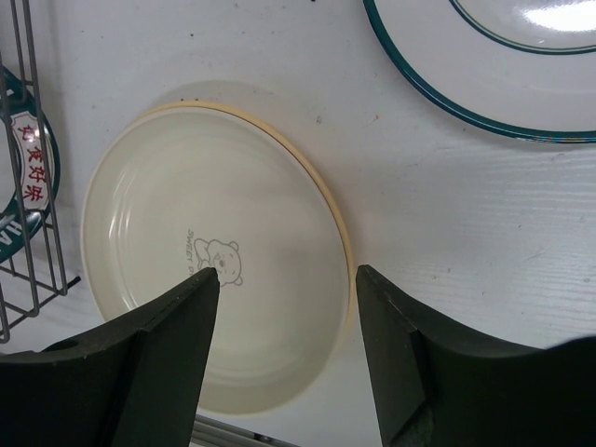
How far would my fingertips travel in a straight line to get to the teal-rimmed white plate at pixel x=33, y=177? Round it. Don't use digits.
twenty-five centimetres

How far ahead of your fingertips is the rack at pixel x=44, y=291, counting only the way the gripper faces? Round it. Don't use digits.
ten centimetres

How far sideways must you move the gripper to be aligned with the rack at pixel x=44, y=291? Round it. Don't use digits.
twenty-five centimetres to the left

